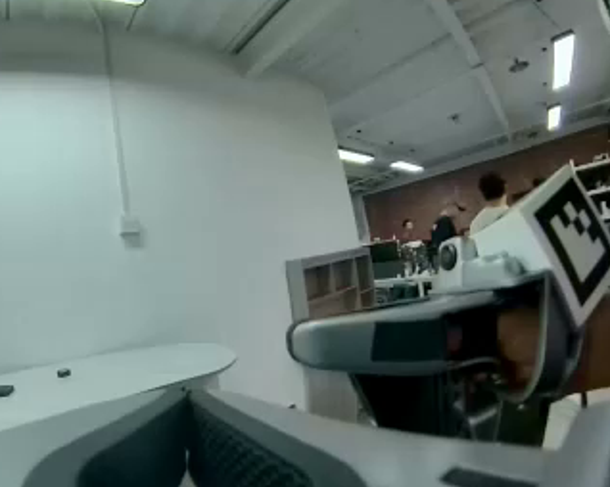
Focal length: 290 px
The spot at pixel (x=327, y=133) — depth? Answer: Approximately 2.57 metres.
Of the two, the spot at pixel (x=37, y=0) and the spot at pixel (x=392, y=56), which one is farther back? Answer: The spot at pixel (x=392, y=56).
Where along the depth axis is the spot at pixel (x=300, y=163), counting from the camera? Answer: Approximately 2.20 metres.
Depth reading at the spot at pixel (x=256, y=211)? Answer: Approximately 1.79 metres.
